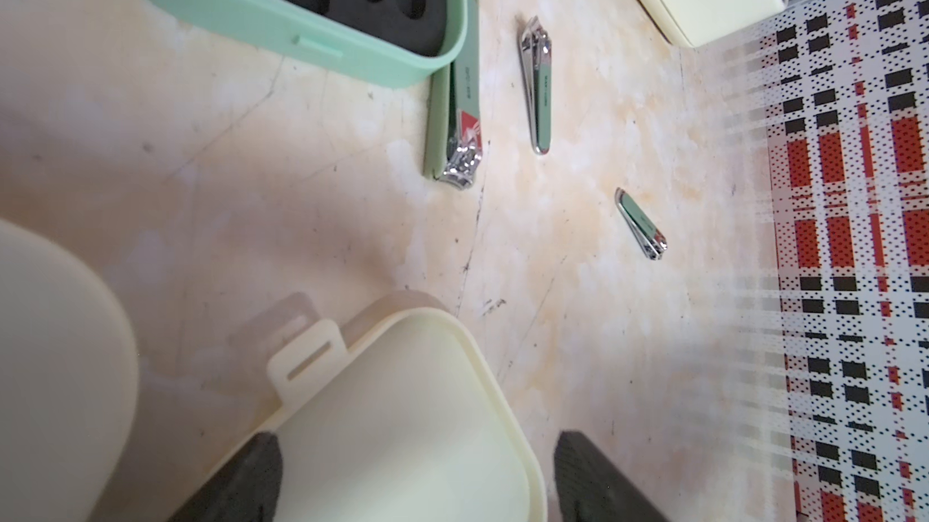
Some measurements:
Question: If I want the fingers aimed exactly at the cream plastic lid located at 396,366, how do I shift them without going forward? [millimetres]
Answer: The move is 5 mm to the left and 1 mm up.

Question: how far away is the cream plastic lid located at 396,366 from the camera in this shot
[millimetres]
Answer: Around 119 mm.

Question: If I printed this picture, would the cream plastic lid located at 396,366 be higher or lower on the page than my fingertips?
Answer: The cream plastic lid located at 396,366 is higher in the picture.

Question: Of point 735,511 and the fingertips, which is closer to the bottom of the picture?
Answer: Point 735,511 is closer to the bottom edge than the fingertips.

